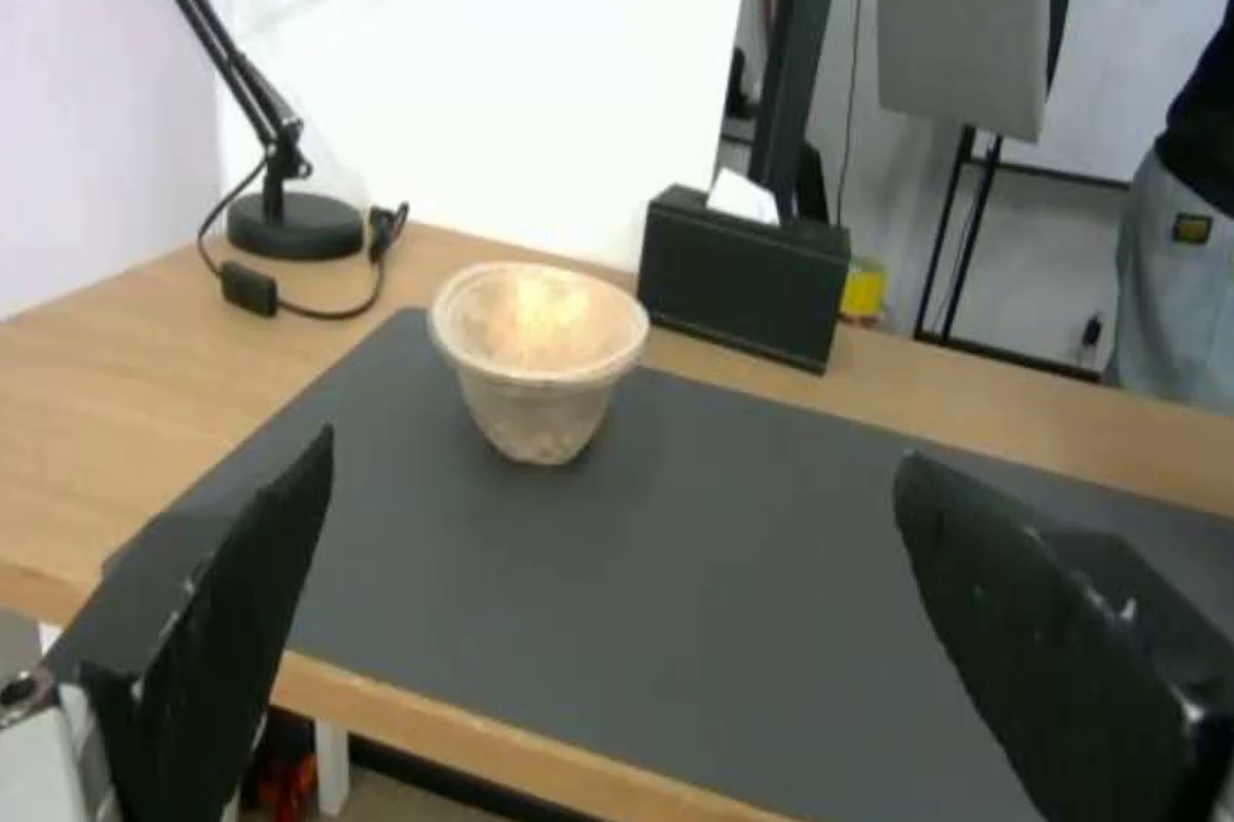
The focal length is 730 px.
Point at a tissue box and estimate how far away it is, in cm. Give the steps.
Location: (738, 283)
Edges: (642, 251), (839, 303)
Size in the image = sqrt((839 - 642)^2 + (303 - 251)^2) = 204 px
Actual size: about 19.4 cm
Depth = focal length * actual size / size in the image = 730 * 19.4 / 204 = 69.4 cm
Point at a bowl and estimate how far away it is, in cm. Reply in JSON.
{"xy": [538, 343], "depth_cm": 57.3}
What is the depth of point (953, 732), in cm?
36.6
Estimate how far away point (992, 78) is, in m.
1.71
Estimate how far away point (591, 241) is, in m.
0.93
